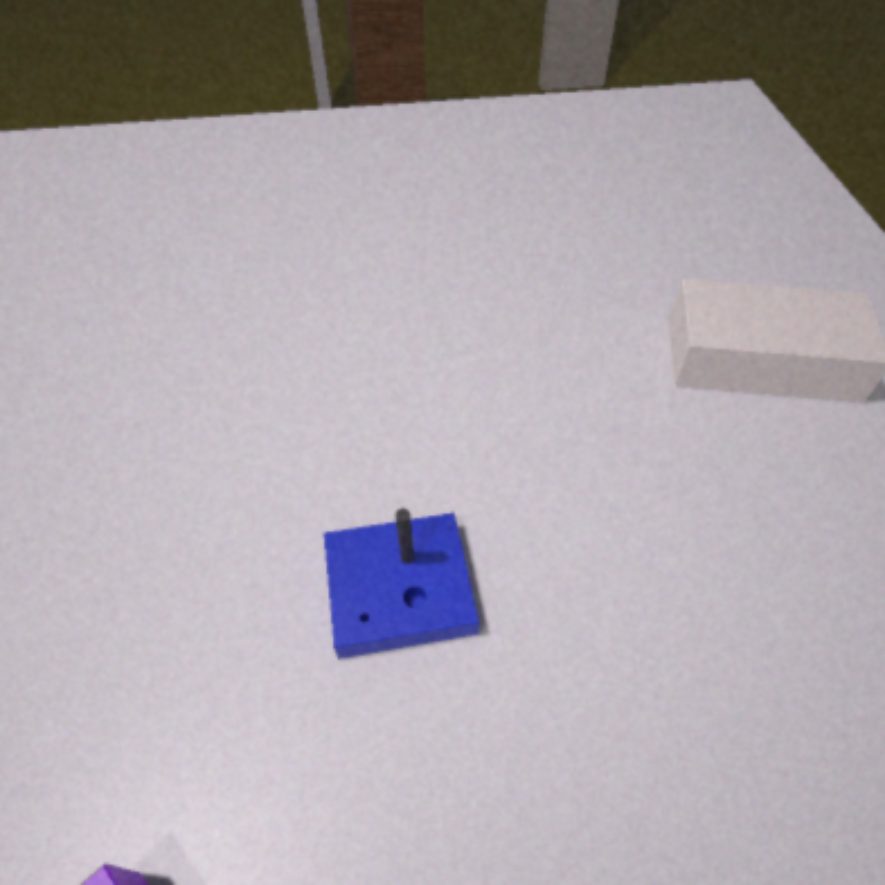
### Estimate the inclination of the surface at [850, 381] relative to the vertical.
0 degrees

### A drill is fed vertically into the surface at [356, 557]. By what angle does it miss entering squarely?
0 degrees

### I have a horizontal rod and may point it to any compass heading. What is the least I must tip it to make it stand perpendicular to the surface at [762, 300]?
90 degrees

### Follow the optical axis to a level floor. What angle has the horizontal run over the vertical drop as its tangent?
39 degrees

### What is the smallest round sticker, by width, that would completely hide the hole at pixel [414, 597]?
10 mm

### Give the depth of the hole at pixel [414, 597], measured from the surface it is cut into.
9 mm

